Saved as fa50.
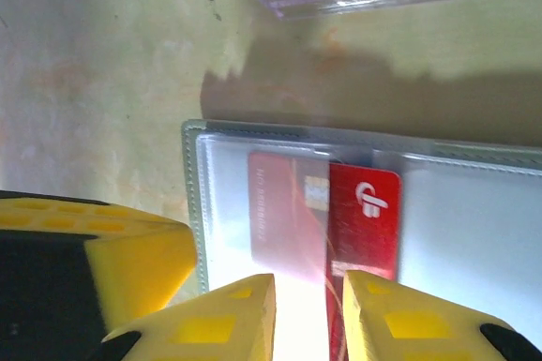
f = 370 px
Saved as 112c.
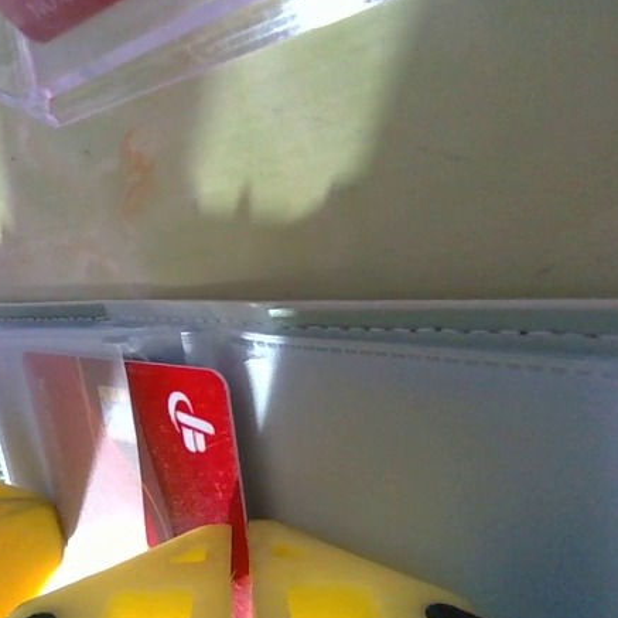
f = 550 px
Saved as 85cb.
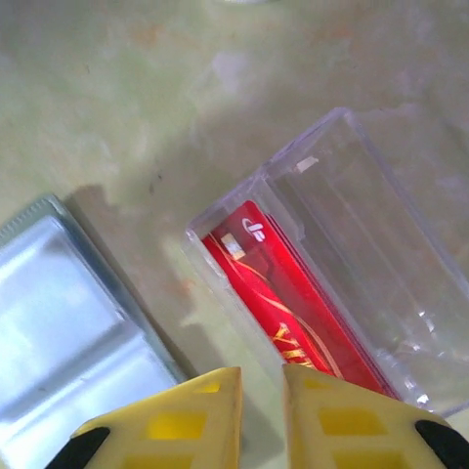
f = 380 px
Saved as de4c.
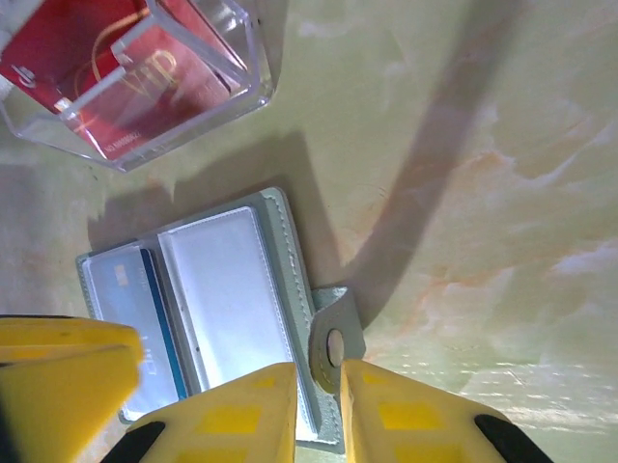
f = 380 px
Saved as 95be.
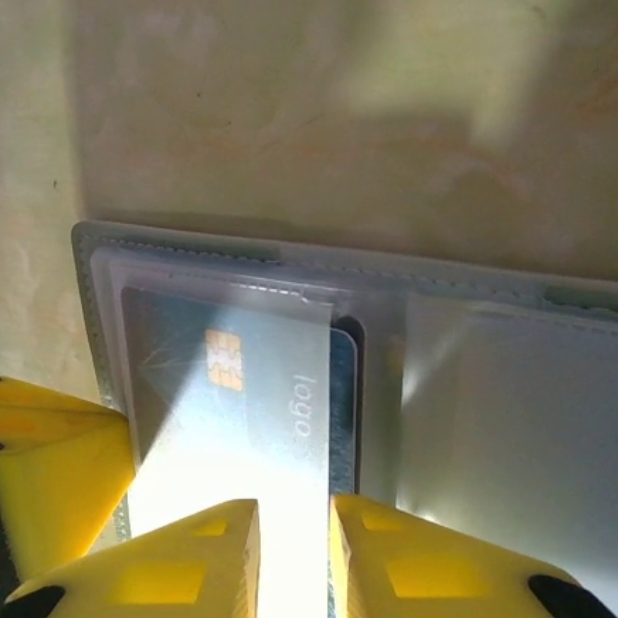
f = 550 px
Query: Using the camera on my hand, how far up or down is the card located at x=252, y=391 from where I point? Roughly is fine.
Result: Up: 12 millimetres
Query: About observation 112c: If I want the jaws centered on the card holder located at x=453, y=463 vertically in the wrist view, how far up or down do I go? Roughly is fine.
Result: Up: 28 millimetres
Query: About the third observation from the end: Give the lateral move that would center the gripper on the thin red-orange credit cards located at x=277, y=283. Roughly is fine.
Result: Right: 6 millimetres
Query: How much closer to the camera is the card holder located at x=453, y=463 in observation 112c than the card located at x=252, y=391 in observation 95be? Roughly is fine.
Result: 38 millimetres
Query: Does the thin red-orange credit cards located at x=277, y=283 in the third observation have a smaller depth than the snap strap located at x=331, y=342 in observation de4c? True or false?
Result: False
